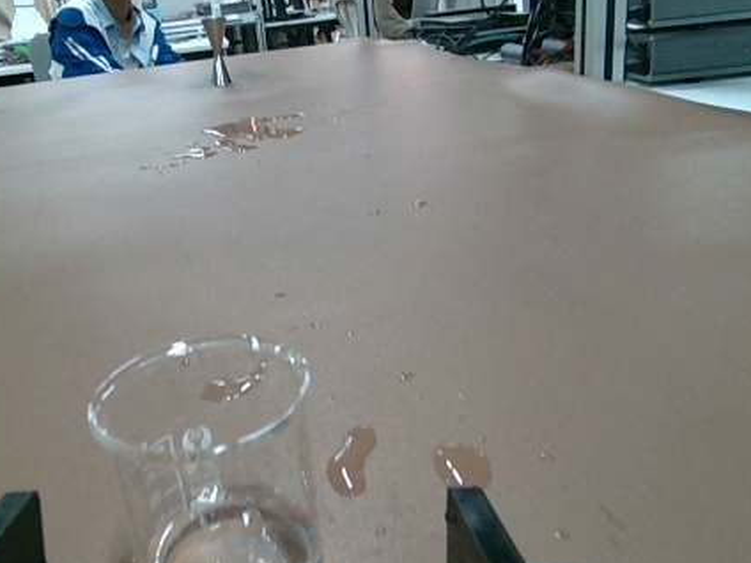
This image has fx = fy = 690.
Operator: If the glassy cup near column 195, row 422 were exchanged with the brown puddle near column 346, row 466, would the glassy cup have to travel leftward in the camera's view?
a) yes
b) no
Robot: b) no
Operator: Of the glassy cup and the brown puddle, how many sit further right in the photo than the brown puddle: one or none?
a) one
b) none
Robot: b) none
